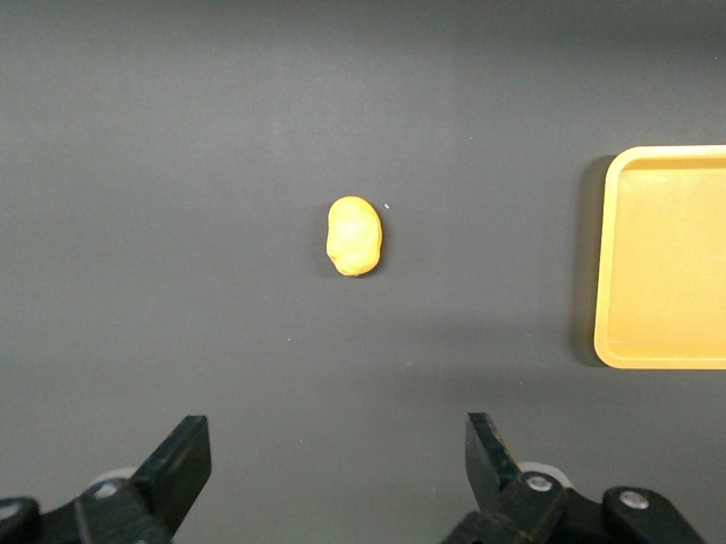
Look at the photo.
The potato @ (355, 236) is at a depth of 19.8 inches.
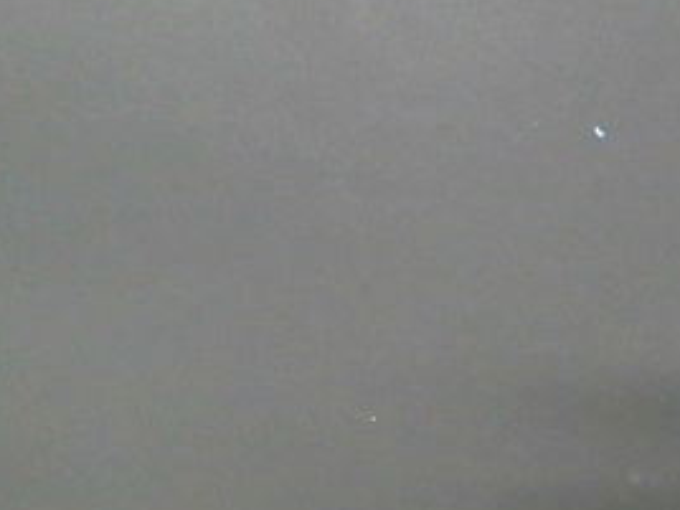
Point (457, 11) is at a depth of 21.7 inches.
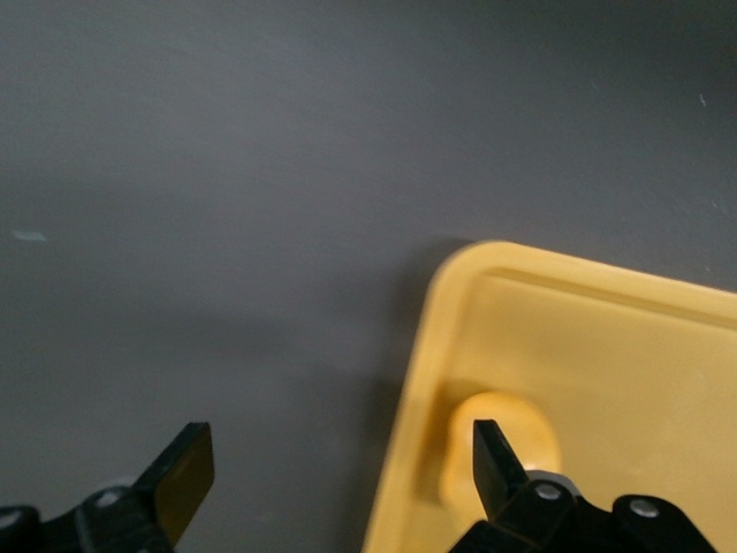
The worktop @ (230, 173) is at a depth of 10.6 inches.
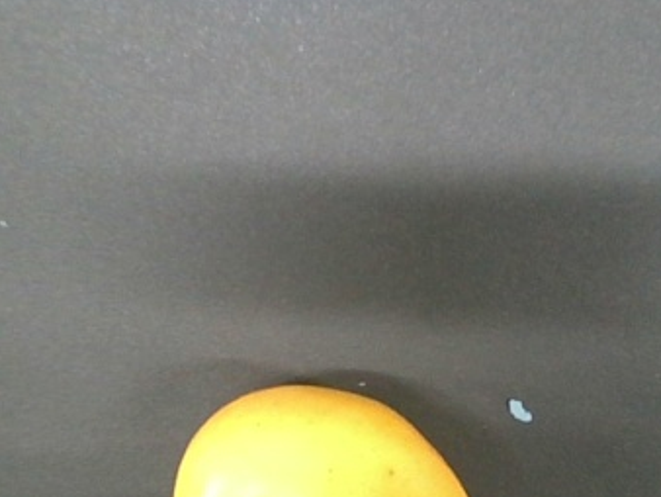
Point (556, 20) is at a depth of 5.8 inches.
